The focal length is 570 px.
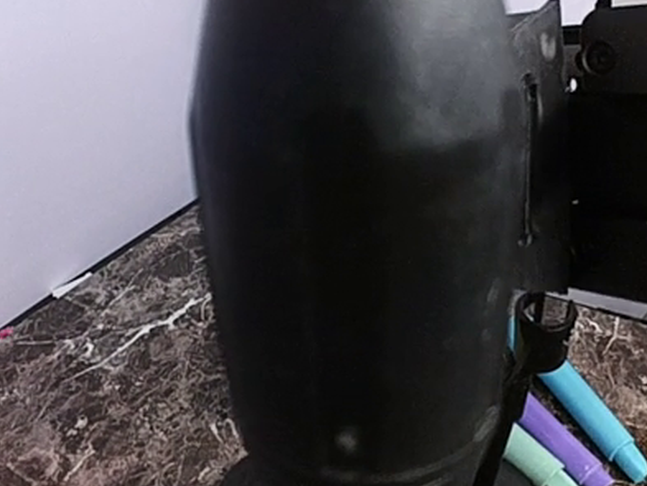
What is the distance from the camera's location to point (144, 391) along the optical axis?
53.1cm

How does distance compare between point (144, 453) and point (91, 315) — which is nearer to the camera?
point (144, 453)

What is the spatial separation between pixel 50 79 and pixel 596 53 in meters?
0.614

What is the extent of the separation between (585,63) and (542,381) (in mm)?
516

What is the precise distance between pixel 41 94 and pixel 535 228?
1.987 ft

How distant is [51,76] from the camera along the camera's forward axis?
0.576 meters

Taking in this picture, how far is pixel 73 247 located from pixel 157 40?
11.86 inches

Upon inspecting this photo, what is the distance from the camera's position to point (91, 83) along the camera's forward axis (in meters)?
0.636

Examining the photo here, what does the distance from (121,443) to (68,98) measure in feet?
1.296

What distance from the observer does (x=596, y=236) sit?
12.1 centimetres

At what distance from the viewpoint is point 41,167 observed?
1.979 ft

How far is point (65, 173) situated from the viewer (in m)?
0.640

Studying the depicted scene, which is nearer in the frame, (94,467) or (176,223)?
(94,467)

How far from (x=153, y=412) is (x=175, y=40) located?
0.516 metres

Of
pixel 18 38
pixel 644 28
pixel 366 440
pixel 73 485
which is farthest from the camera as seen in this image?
pixel 18 38

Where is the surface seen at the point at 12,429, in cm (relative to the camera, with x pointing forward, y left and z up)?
(46.3, 29.6, -17.9)

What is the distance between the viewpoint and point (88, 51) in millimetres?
614

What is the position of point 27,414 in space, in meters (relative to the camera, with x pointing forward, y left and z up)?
(0.483, 0.288, -0.169)

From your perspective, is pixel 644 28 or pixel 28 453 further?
pixel 28 453

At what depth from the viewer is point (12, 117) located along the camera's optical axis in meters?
0.543

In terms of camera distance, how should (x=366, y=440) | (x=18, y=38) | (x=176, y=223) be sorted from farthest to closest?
(x=176, y=223) > (x=18, y=38) > (x=366, y=440)

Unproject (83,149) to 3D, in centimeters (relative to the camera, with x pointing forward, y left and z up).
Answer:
(65.9, 30.2, 11.4)

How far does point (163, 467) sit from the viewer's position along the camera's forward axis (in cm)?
45.5
